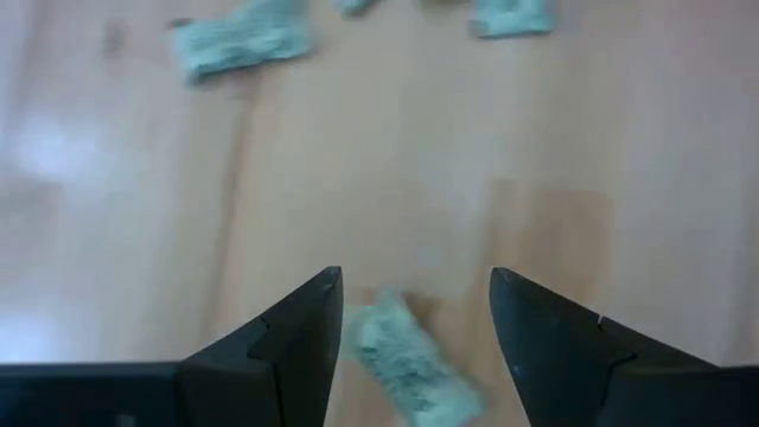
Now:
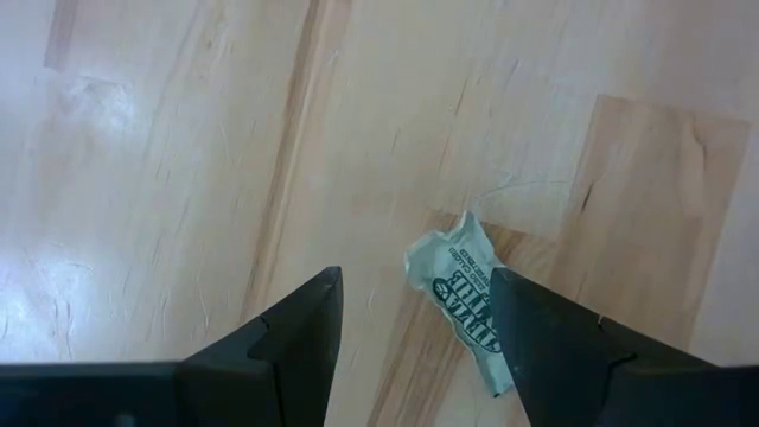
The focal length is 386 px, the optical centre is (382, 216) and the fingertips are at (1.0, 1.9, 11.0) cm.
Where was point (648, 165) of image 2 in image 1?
[535, 235]
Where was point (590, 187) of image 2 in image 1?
[492, 257]
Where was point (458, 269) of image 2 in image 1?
[384, 339]
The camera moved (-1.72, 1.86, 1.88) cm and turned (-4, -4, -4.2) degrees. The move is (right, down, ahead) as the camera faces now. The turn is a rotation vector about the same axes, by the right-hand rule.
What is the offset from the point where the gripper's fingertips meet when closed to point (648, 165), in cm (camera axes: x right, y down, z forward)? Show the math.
Match in image 1: (535, 235)
Lens distortion: small
With the camera's turn undone = (535, 235) rotated by (4, 4, 4.2) degrees = (566, 221)
Shift in x = 566 − 648 = -82 px
Pixels from centre = 566 − 382 = 184 px
Depth = (focal length × move right − pixels from centre × move ahead) ÷ shift = (386 × (-1.72) − 184 × 1.88) ÷ (-82) = (-663.92 − 345.92) ÷ (-82) = -1009.84 ÷ (-82) = 12.3 cm
Right of the camera = (x − centre x) × depth ÷ focal length = (648 − 382) × 12.3 ÷ 386 = 8.5 cm
Down from the camera = (y − centre y) × depth ÷ focal length = (165 − 216) × 12.3 ÷ 386 = -1.6 cm
From the fingertips = (right, down, depth) − fingertips = (8.5, -1.6, 12.3) − (1.0, 1.9, 11.0) = (7.5, -3.5, 1.3) cm
Would the fingertips close on that exact spot? no
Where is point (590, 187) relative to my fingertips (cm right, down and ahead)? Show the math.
Match in image 1: (492, 257)
Lens distortion: small
With the camera's turn undone = (492, 257) rotated by (4, 4, 4.2) degrees = (519, 240)
Shift in x = 519 − 590 = -71 px
Pixels from centre = 519 − 382 = 137 px
Depth = (focal length × move right − pixels from centre × move ahead) ÷ shift = (386 × (-1.72) − 137 × 1.88) ÷ (-71) = (-663.92 − 257.56) ÷ (-71) = -921.48 ÷ (-71) = 13.0 cm
Right of the camera = (x − centre x) × depth ÷ focal length = (590 − 382) × 13.0 ÷ 386 = 7.0 cm
Down from the camera = (y − centre y) × depth ÷ focal length = (187 − 216) × 13.0 ÷ 386 = -1.0 cm
From the fingertips = (right, down, depth) − fingertips = (7.0, -1.0, 13.0) − (1.0, 1.9, 11.0) = (6.0, -2.9, 2.0) cm
Would the fingertips close on that exact spot? no
